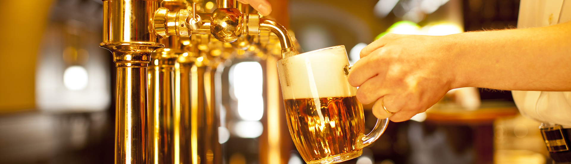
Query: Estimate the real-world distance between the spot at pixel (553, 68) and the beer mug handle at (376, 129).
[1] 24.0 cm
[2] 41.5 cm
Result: 1
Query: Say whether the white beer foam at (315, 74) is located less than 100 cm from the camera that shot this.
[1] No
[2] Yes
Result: 2
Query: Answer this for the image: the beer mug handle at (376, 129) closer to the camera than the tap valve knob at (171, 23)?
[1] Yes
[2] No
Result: 2
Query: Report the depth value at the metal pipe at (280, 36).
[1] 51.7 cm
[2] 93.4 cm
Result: 1
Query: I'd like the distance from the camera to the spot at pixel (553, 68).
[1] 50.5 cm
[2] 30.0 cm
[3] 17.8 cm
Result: 1
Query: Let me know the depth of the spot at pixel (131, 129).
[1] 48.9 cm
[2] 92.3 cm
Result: 1
